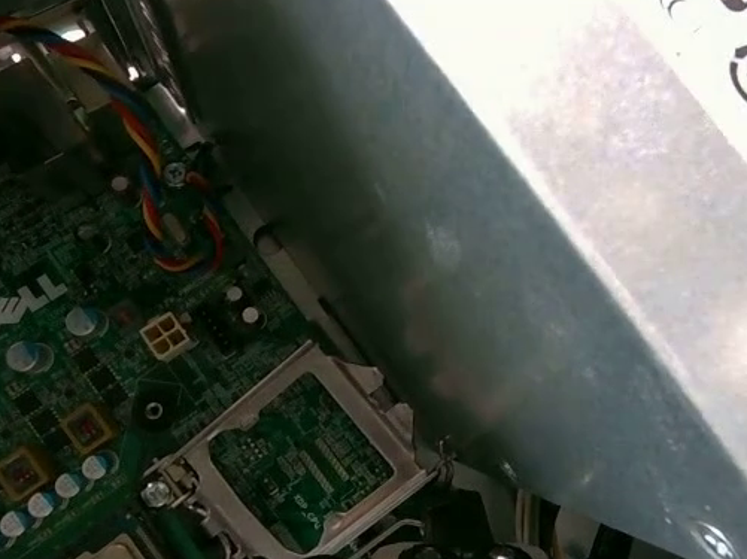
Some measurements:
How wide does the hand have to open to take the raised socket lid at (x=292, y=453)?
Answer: Looks like 5.5 centimetres.
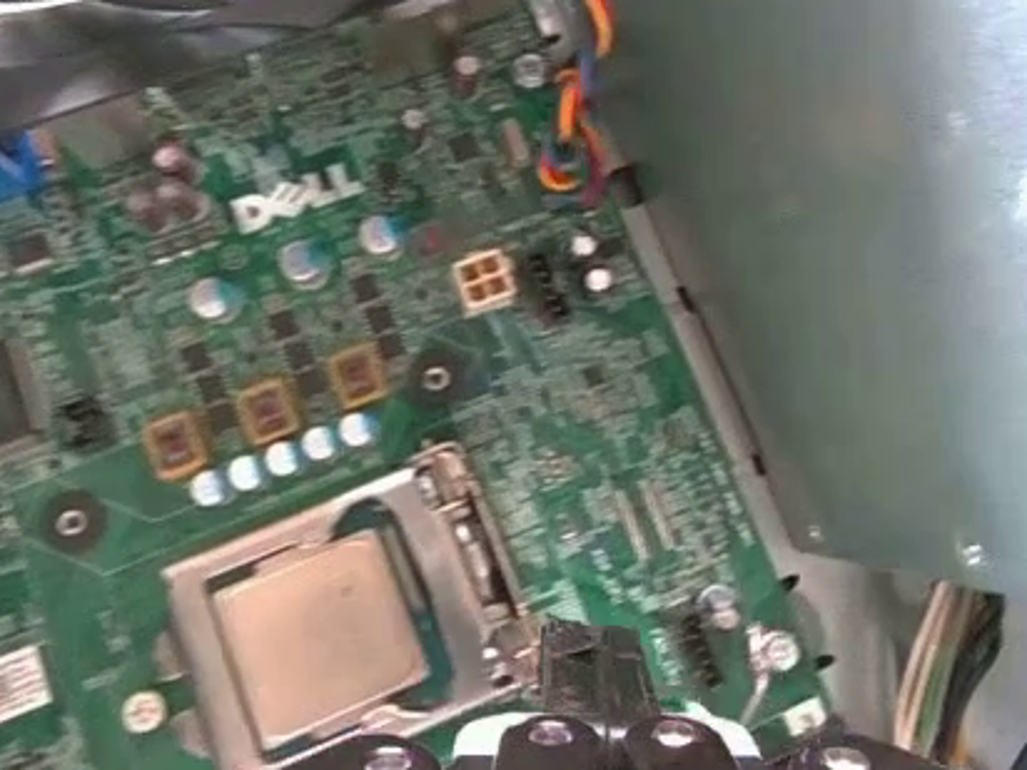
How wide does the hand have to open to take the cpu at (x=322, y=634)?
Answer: Looks like 3.4 centimetres.
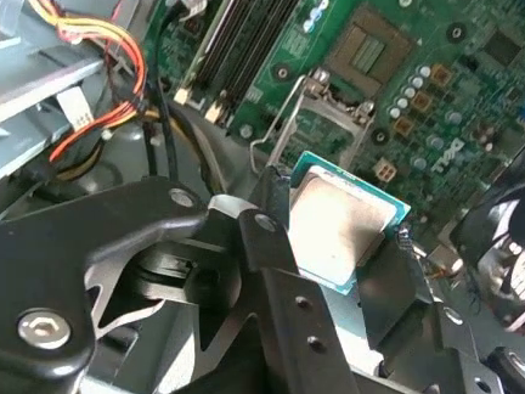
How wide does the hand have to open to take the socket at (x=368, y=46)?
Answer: Looks like 4.0 centimetres.
